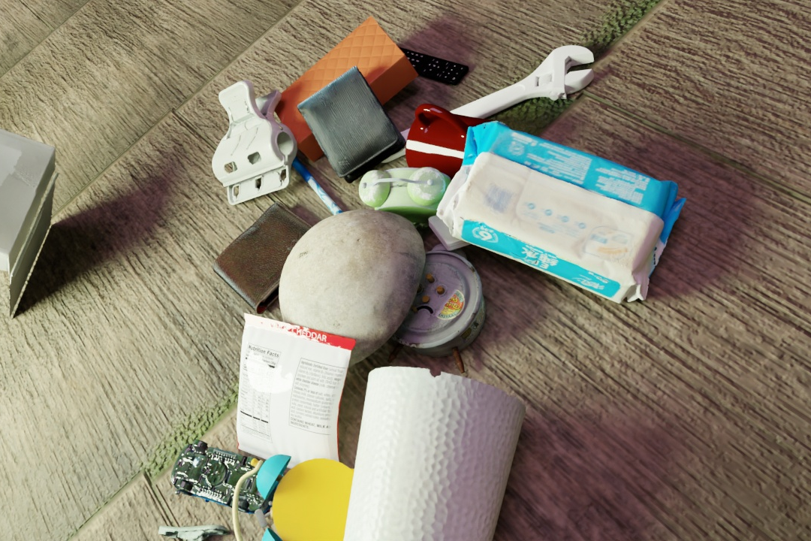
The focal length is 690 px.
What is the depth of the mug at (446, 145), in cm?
74.5
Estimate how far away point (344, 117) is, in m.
0.81
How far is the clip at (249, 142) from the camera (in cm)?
87.5
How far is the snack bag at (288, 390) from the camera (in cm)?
66.7
